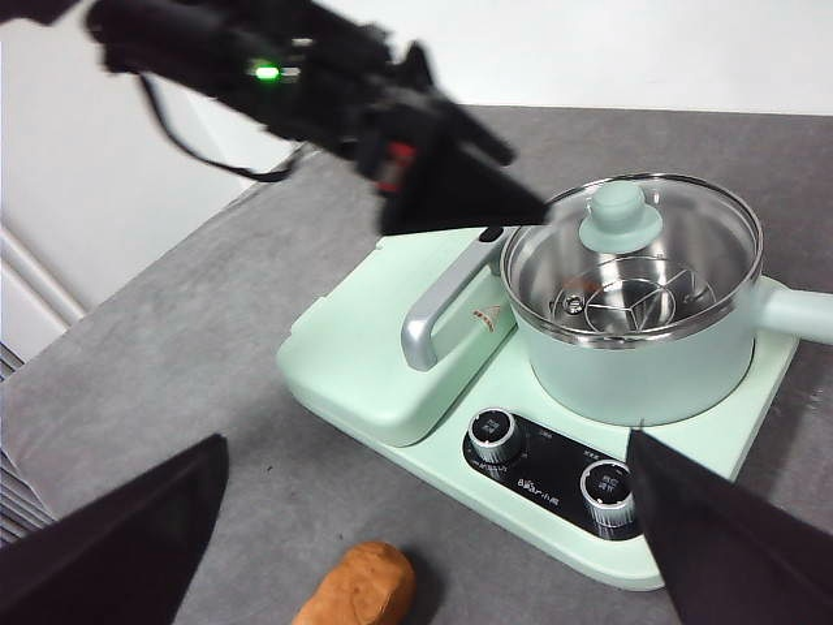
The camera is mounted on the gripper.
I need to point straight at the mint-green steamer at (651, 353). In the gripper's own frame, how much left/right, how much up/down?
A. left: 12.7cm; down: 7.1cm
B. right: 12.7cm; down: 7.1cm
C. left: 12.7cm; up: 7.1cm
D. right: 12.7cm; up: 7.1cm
B
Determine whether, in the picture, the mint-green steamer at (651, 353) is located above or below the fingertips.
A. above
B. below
A
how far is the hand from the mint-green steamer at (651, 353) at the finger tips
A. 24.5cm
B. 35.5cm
A
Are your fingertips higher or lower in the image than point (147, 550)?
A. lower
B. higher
B
